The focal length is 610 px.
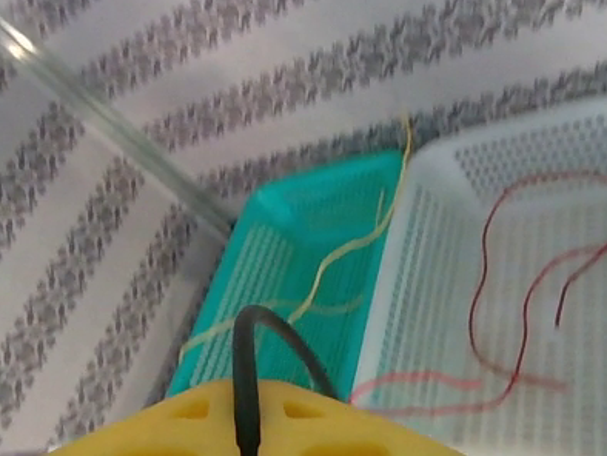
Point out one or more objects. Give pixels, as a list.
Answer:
- black cable (245, 388)

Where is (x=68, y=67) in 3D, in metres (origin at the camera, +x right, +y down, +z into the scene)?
(-0.357, -0.245, 0.875)

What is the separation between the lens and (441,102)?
730 mm

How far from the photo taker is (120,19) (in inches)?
29.89

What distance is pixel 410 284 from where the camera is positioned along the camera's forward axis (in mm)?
646

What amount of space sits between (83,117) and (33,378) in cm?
39.5

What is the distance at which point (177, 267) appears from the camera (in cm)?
104.1

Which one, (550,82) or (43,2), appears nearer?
(550,82)

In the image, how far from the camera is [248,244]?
0.847 m

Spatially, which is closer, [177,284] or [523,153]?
[523,153]

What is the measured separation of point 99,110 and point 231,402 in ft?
3.012

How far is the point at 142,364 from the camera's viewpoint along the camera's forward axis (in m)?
0.969

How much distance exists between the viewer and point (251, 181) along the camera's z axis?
995mm

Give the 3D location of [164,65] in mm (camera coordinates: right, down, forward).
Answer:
(-193, -225, 813)

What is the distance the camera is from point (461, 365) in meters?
0.637

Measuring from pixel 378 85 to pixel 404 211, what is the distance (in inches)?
6.56

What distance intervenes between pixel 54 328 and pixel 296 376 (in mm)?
366

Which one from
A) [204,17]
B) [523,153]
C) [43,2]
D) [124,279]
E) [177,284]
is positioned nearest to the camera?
[523,153]
